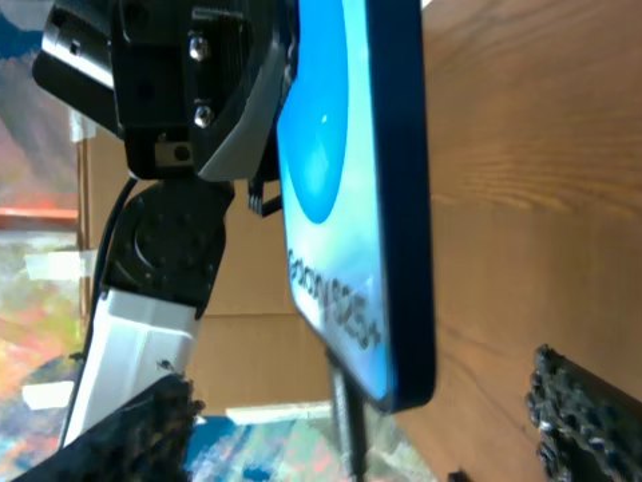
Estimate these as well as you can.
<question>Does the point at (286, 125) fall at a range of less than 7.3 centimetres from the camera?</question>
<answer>no</answer>
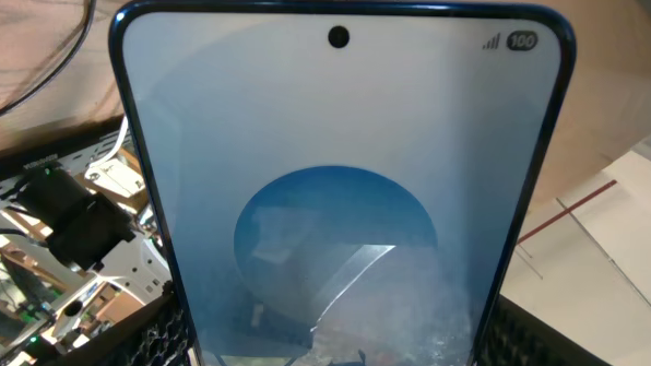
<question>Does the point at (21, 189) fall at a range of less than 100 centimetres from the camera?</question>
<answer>yes</answer>
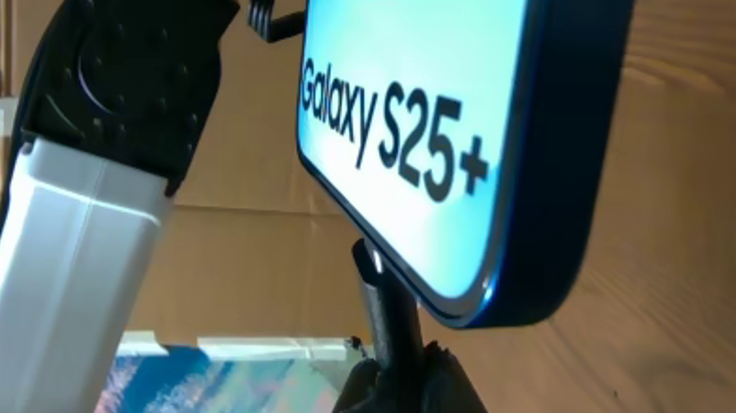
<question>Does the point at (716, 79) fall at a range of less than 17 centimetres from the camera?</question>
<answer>no</answer>
